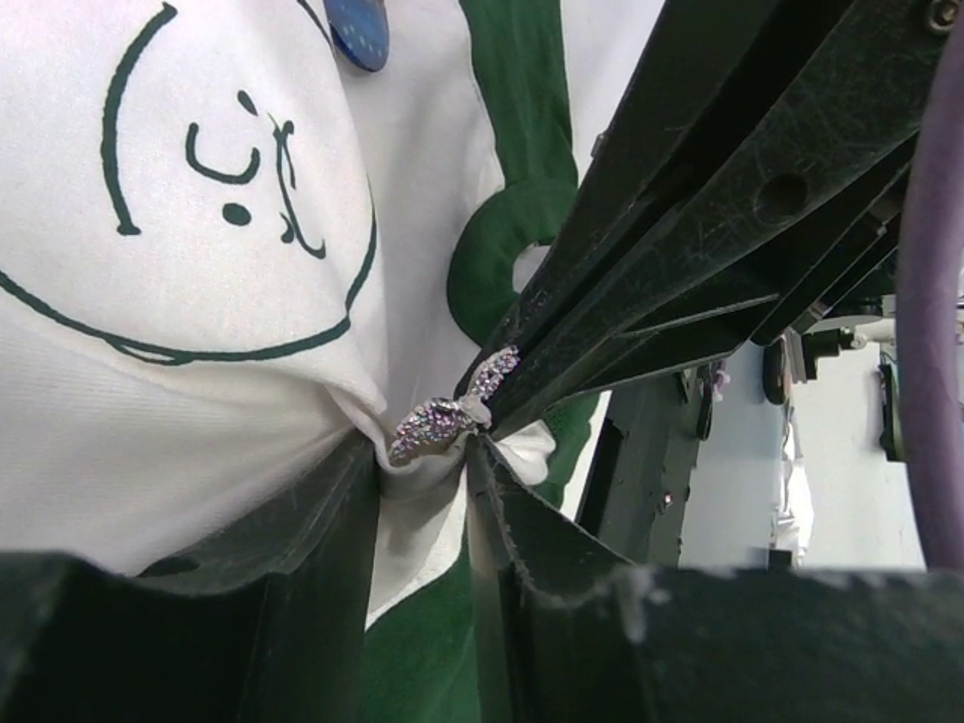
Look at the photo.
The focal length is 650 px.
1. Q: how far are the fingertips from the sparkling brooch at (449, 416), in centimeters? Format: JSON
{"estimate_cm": 1.0}
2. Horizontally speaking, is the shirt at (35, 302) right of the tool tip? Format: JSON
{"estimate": false}
